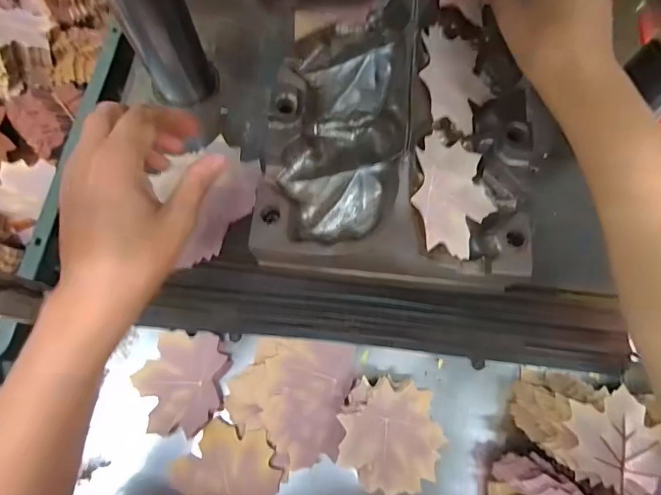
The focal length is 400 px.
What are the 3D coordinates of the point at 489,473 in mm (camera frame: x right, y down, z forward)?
(151, 214, 377)

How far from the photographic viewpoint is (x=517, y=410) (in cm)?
38.6

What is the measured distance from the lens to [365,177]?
0.864 ft

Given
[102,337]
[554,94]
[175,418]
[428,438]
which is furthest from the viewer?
[175,418]

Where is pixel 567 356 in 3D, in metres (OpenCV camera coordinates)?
(0.221, 0.102, 0.369)

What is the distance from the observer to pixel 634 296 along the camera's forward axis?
220mm

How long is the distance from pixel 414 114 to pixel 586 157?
0.347 feet

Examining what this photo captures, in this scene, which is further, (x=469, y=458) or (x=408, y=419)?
(x=469, y=458)

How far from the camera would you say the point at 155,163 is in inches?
11.43

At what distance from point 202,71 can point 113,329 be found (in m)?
0.227

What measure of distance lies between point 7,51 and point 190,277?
34.7 cm

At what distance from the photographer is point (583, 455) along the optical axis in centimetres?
31.7

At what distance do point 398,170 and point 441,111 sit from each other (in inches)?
2.96

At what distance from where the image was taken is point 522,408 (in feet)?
1.253

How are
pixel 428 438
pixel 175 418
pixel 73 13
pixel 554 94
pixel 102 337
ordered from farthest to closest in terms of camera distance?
pixel 73 13 > pixel 175 418 > pixel 428 438 > pixel 554 94 > pixel 102 337

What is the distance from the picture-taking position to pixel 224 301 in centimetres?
37.0

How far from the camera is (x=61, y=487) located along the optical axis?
0.238 metres

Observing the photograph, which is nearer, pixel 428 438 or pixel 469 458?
pixel 428 438

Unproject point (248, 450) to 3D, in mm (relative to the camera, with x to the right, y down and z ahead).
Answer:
(-76, 188, 375)

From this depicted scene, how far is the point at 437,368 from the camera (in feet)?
1.332

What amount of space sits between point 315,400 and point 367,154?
23.7cm

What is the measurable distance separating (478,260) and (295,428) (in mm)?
233

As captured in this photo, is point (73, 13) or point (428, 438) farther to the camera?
point (73, 13)
